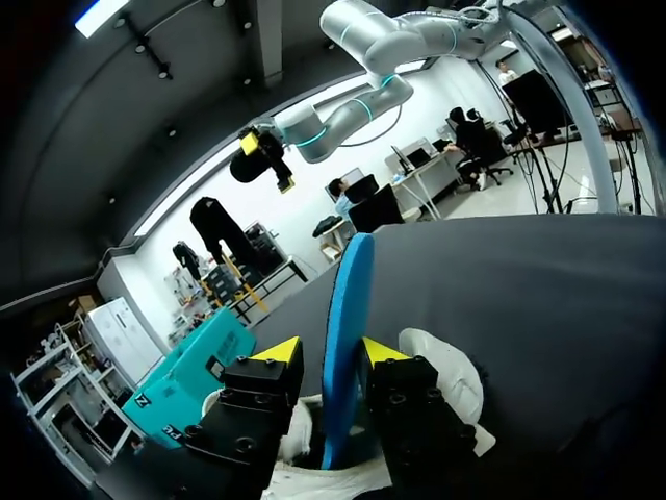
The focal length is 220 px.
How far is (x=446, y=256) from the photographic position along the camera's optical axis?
0.39m

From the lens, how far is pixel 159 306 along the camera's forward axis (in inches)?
108.01

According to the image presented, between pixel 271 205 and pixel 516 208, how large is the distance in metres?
3.13

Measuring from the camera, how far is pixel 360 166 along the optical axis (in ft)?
10.53

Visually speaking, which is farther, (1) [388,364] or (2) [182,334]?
(2) [182,334]

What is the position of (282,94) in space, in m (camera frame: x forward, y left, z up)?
(2.626, 0.741, 2.443)

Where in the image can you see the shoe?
(450,378)

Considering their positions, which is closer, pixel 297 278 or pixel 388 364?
pixel 388 364

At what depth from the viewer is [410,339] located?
4.39 inches

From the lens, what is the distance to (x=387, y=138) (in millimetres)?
3215

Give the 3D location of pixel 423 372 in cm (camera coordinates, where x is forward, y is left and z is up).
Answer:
(6.9, -3.5, -4.4)

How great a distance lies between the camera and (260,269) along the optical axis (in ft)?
8.84

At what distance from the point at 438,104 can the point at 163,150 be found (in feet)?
16.30

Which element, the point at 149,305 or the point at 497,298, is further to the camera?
the point at 149,305

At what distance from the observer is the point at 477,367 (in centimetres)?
16.3

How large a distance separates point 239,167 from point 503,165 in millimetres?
4179

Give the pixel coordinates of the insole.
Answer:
(346, 314)

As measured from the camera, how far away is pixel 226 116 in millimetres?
2503

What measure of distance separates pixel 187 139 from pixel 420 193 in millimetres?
3729
